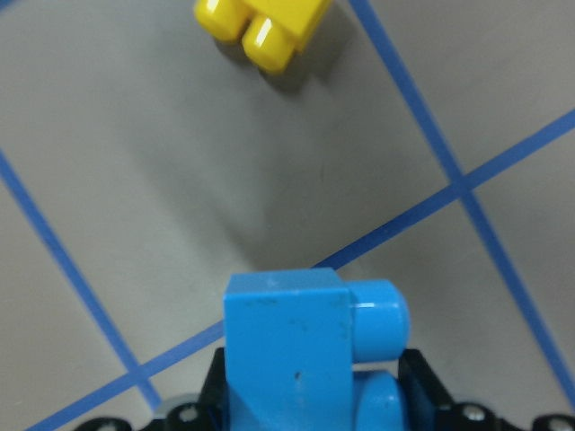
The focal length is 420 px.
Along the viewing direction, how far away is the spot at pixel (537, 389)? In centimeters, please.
26.9 cm
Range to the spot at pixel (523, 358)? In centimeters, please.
26.7 cm
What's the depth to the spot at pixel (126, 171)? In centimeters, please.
26.1 cm
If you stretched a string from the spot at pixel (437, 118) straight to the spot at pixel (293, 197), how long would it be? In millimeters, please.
101 mm
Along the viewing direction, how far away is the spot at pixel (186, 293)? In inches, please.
10.5 in
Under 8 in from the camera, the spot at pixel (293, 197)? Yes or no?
No
